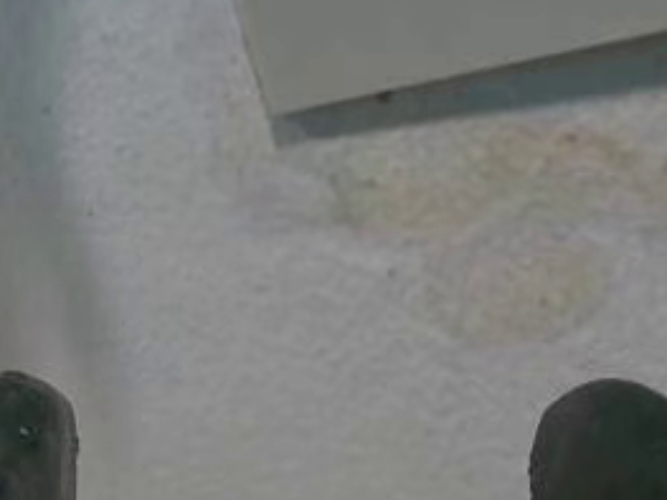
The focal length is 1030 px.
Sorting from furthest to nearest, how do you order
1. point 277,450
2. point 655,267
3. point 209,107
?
point 277,450 > point 209,107 > point 655,267

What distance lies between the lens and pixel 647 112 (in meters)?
0.19

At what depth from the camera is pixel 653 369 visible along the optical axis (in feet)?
0.67

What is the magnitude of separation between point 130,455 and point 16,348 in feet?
0.16

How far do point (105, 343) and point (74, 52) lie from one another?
83mm

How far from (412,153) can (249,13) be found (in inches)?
1.75

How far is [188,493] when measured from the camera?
29.4cm

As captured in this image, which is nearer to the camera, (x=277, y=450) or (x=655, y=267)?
(x=655, y=267)

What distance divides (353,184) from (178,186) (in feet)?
0.16

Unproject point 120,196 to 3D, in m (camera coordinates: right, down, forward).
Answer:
(-0.054, -0.013, 0.260)

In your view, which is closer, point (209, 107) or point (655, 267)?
point (655, 267)

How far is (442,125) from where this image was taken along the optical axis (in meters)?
0.21

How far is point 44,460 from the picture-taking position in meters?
0.08

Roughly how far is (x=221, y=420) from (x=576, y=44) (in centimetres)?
13.9

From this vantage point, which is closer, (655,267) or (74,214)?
(655,267)

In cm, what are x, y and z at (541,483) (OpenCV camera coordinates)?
(2.0, 2.3, 10.2)

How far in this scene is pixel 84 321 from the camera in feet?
0.94

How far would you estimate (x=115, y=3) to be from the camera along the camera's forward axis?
236mm

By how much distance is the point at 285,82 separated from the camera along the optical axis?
22.0 cm

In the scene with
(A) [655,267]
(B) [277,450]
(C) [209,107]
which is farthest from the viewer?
(B) [277,450]

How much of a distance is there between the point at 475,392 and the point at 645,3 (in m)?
0.09

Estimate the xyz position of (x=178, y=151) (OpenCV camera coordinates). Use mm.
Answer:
(-37, -23, 244)

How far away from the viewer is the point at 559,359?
0.702 ft
